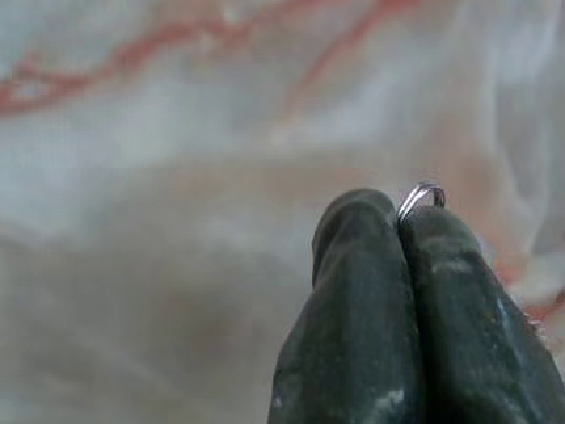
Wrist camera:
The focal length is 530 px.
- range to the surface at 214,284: 0.164 m
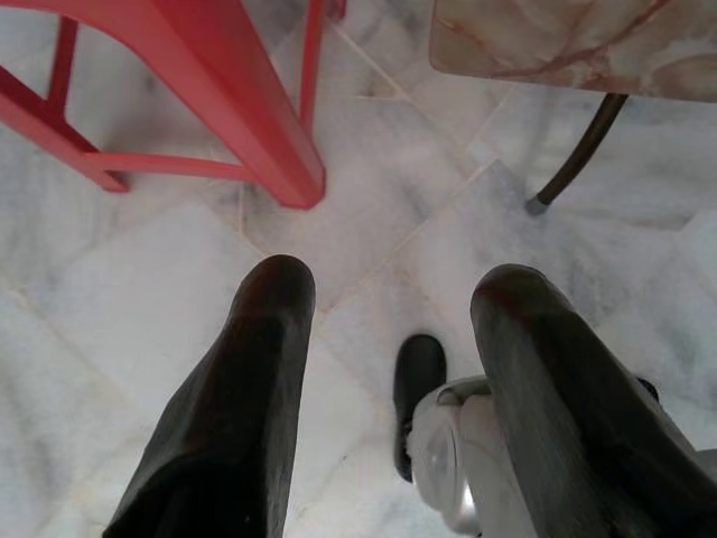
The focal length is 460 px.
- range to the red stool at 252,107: 0.397 m
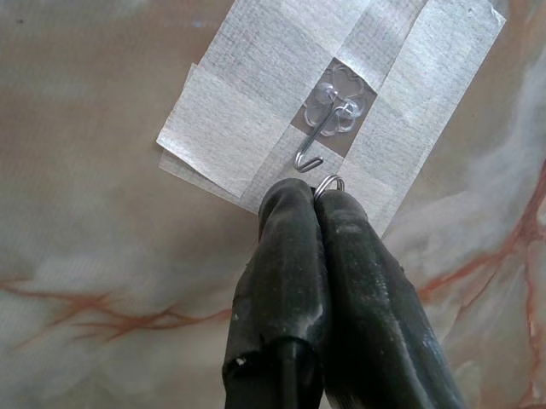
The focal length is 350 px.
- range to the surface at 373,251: 0.064 m
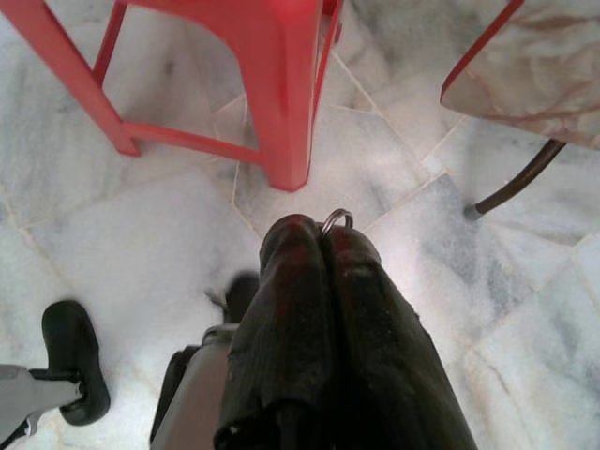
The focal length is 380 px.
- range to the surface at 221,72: 0.680 m
